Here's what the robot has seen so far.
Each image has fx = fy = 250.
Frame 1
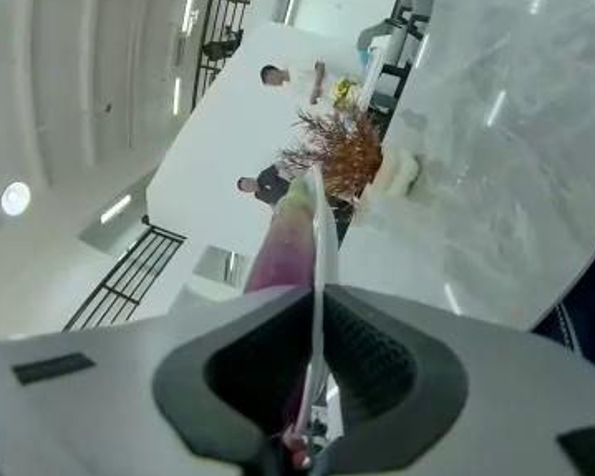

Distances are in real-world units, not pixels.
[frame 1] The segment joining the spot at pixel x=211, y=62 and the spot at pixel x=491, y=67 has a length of 18.9 feet.
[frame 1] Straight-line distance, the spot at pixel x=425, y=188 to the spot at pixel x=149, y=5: 25.4 feet.
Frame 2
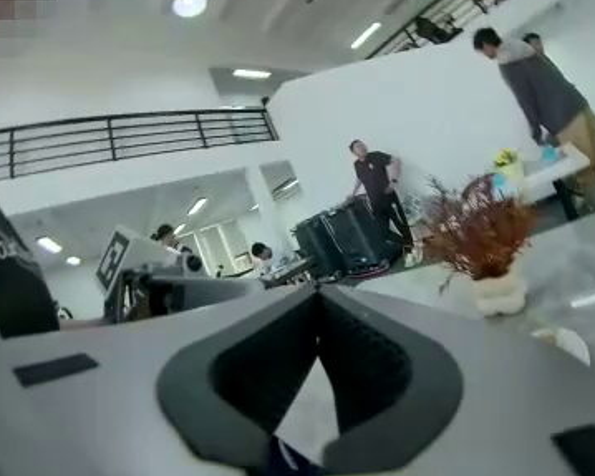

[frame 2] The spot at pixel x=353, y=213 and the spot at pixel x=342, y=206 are 0.7 feet apart.
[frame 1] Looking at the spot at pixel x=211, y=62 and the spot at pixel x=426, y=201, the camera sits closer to the spot at pixel x=426, y=201.
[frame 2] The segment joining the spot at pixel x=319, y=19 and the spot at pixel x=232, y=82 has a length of 10.8 feet.
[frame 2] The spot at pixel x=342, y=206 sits 11.6 feet from the camera.
